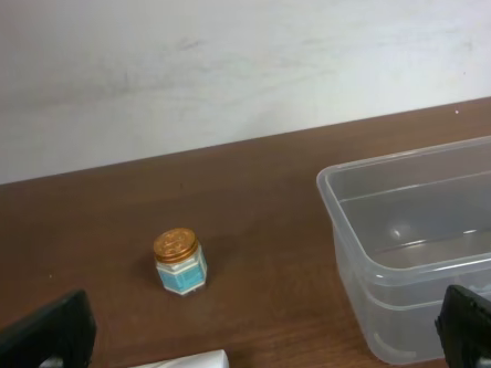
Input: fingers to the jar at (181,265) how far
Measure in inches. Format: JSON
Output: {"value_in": 9.3}
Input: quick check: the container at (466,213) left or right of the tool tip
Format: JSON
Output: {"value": "right"}
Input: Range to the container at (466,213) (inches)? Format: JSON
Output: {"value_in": 13.3}
